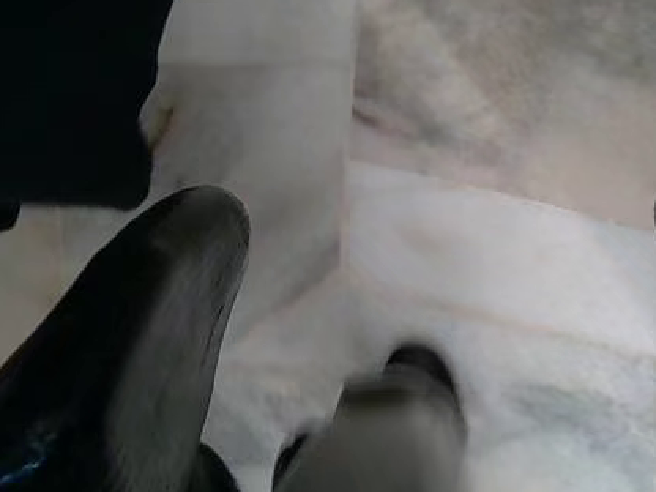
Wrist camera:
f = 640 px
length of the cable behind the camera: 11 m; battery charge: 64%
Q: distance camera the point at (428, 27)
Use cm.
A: 59.8
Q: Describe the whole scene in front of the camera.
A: The view shows a pale, stone-like floor with white, grey and pinkish areas and visible seams. Dark objects fill the left side, including a glossy black one with a rounded tip, and a blurry grey and black object sits at the bottom near the middle.
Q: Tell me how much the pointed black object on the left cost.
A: I can't tell its price from the photo.
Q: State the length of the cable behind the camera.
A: 11 m
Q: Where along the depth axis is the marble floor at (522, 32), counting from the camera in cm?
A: 58.4
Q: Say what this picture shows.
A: It shows a pale marble-like floor with several dark objects at the left and bottom of the view.
